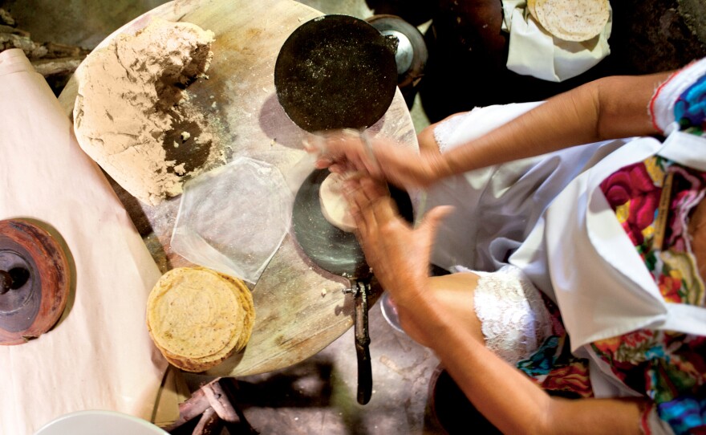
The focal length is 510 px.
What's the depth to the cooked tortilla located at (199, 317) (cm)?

65.4 cm

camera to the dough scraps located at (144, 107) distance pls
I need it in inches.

28.2 in

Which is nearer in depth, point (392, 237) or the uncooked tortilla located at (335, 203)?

point (392, 237)

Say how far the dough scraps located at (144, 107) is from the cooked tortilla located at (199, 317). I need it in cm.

30.5 cm

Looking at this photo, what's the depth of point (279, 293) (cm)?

73.0 cm

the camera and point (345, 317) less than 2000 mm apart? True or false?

true

